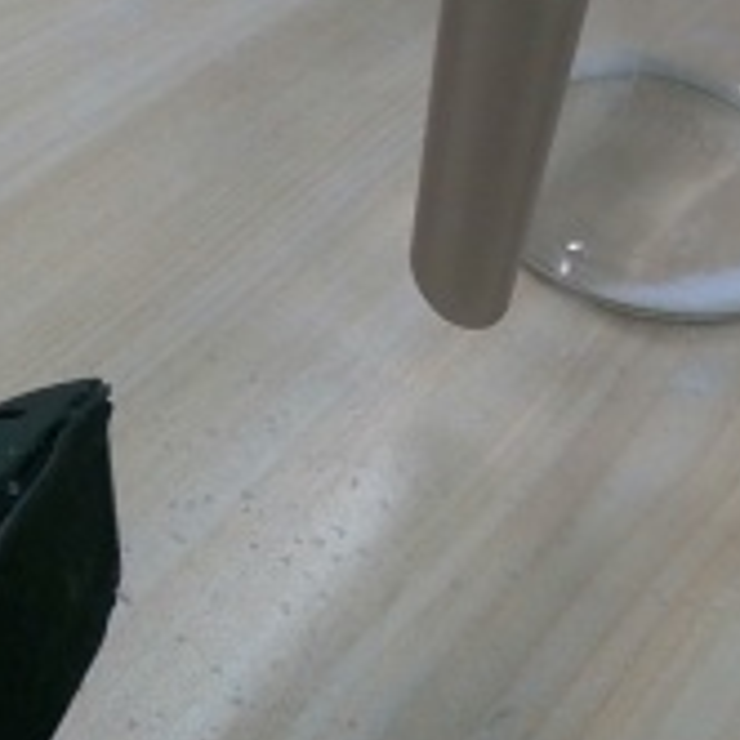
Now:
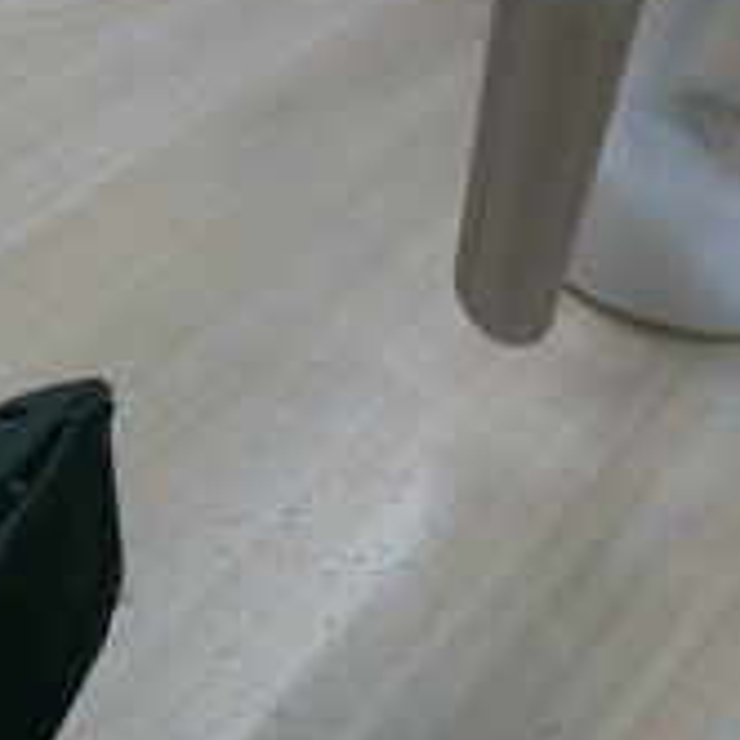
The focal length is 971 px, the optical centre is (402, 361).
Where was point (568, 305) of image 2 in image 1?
[526, 287]
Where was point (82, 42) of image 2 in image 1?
[38, 18]
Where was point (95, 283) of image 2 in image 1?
[50, 265]
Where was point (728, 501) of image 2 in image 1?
[687, 483]
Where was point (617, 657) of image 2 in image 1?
[574, 640]
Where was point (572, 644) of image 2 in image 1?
[530, 627]
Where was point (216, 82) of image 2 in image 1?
[175, 59]
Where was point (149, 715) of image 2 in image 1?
[103, 703]
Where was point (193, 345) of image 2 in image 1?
[150, 328]
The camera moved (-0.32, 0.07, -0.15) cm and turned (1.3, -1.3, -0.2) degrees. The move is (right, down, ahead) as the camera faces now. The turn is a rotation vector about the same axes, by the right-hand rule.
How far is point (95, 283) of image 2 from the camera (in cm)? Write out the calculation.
Same point in image 1: (50, 265)
Lens distortion: small
Without the rotation = (50, 265) rotated by (-1.3, 1.3, 0.2) degrees = (76, 287)
Parallax in x = 76 - 95 = -19 px
Pixels from centre = 76 - 402 = -326 px
Depth = (focal length · move right - pixels from centre · move ahead) / parallax = (971 · (-0.32) - (-326) · (-0.15)) / (-19) = (-310.72 - 48.9) / (-19) = -359.62 / (-19) = 18.9 cm
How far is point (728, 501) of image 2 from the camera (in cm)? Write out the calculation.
Same point in image 1: (687, 483)
Lens distortion: small
Without the rotation = (687, 483) rotated by (-1.3, 1.3, 0.2) degrees = (712, 507)
Parallax in x = 712 - 728 = -16 px
Pixels from centre = 712 - 402 = 310 px
Depth = (focal length · move right - pixels from centre · move ahead) / parallax = (971 · (-0.32) - 310 · (-0.15)) / (-16) = (-310.72 - (-46.5)) / (-16) = -264.22 / (-16) = 16.5 cm
